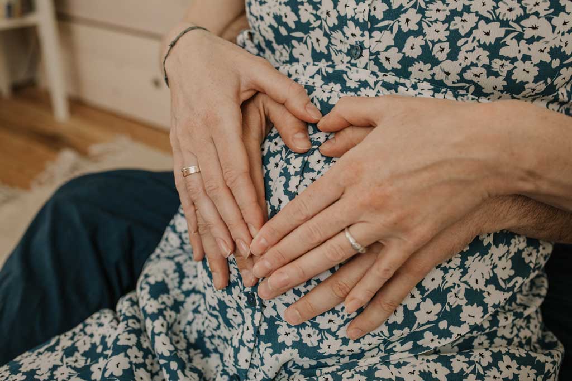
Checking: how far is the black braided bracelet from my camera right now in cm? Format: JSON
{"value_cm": 58.4}

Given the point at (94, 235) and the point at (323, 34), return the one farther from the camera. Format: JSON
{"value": "point at (94, 235)"}

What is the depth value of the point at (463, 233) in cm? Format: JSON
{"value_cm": 45.7}

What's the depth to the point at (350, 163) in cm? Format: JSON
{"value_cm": 44.9}

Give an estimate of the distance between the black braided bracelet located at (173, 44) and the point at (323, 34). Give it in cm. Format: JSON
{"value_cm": 13.4}

